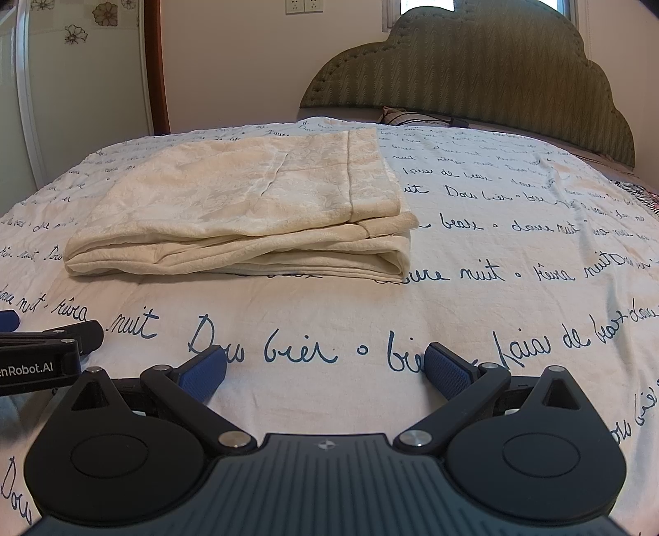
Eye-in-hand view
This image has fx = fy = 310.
How far into the scene is the point at 388,94, counting from the camera? A rough figure will do.
~48 inches.

How far into the scene is the point at 356,422, counting from the camera? A rough figure will do.
~5 inches.

How far into the scene is the point at 154,71, counting from the camera? A rough figure will do.
~42 inches.

How far into the scene is the point at 93,170, counting from the camera? A rough figure will do.
~17 inches.

How far into the scene is the point at 406,407, counting from the camera? A rough figure will do.
~5 inches.

